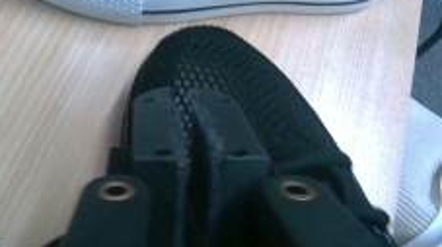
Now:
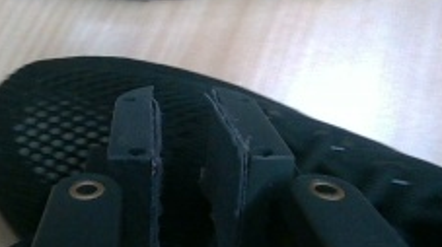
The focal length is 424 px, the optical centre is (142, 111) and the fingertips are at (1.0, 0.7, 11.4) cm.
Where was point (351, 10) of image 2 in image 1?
[311, 35]
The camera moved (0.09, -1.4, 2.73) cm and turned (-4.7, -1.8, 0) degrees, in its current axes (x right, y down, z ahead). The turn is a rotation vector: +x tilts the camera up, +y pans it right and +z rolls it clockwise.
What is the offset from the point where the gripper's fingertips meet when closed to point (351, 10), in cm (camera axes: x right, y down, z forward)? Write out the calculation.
Match in image 1: (311, 35)
Lens distortion: small
Corrected for the turn = (311, 35) rotated by (4.7, 1.8, 0) degrees = (330, -3)
Parallax in x = 330 - 351 = -21 px
Pixels from centre = 330 - 142 = 188 px
Depth = (focal length * move right - pixels from centre * move ahead) / parallax = (424 * 0.09 - 188 * 2.73) / (-21) = (38.16 - 513.24) / (-21) = -475.08 / (-21) = 22.6 cm
Right of the camera = (x - centre x) * depth / focal length = (351 - 142) * 22.6 / 424 = 11.1 cm
Down from the camera = (y - centre y) * depth / focal length = (10 - 111) * 22.6 / 424 = -5.4 cm
Offset = (right, down, depth) - fingertips = (11.1, -5.4, 22.6) - (1.0, 0.7, 11.4) = (10.1, -6.1, 11.2) cm
Between the fingers? no
